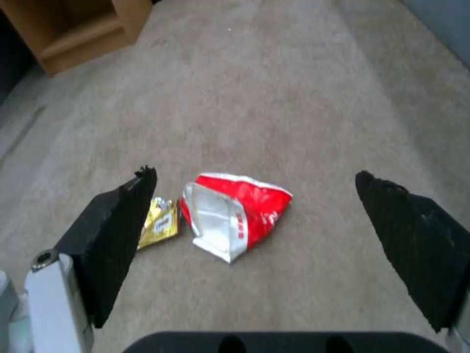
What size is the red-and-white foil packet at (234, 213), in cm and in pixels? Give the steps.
Physical span ≈ 12.3 cm
Edges: (185, 187), (269, 232)
Span in pixels = √((269 − 185)² + (232 − 187)²) = 95 px
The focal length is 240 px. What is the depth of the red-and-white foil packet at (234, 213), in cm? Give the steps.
Depth = focal length × physical span ÷ span in pixels = 240 × 12.3 ÷ 95 = 31.1 cm
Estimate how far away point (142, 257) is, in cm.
37.2
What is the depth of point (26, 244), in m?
0.469
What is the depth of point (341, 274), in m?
0.280
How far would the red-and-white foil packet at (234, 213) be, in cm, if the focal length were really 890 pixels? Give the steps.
Depth = focal length × physical span ÷ span in pixels = 890 × 12.3 ÷ 95 = 115.2 cm
